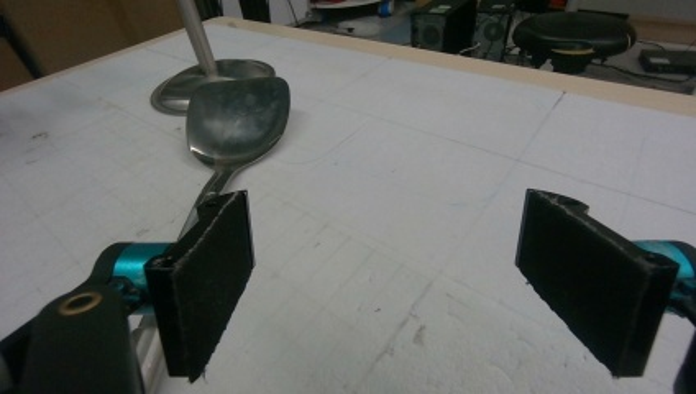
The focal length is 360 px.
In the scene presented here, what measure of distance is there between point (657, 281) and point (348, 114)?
30.4 centimetres

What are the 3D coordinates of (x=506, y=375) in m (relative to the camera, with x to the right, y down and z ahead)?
(0.070, 0.078, 0.156)

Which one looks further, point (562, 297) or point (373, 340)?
point (373, 340)

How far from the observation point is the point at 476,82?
0.367m

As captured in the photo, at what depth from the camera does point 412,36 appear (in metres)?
1.575

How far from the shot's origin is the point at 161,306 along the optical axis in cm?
6.4

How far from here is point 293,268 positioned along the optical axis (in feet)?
0.697

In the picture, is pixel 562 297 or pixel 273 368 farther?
pixel 273 368

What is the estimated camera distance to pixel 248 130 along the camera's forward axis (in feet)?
0.999

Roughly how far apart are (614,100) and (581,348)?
0.836 ft

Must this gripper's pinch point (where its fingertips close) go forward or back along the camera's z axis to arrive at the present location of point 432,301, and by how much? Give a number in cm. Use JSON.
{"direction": "forward", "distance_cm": 7.4}

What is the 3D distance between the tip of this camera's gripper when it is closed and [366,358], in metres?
0.088

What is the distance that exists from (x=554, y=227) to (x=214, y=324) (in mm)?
81

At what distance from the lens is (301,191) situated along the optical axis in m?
0.266

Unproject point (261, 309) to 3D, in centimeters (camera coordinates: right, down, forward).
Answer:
(-4.6, 6.1, 19.3)

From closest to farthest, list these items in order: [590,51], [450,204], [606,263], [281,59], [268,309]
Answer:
[606,263]
[268,309]
[450,204]
[281,59]
[590,51]

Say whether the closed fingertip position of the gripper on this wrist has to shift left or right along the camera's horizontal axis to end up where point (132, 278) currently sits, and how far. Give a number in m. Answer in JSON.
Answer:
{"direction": "left", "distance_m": 0.053}

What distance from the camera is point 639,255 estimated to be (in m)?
0.064

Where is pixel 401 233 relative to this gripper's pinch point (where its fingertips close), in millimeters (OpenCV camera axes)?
(25, 14, 112)

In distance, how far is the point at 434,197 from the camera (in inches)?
9.68

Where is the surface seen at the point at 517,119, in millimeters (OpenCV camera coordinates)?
(149, -69, 308)

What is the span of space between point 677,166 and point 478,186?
0.135 metres

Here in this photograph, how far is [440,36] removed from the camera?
149.4cm

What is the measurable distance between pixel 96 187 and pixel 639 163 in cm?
41.8

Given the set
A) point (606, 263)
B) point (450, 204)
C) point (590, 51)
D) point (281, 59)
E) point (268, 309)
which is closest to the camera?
point (606, 263)

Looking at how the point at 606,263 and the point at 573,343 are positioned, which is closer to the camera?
the point at 606,263

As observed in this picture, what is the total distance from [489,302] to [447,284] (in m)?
0.023
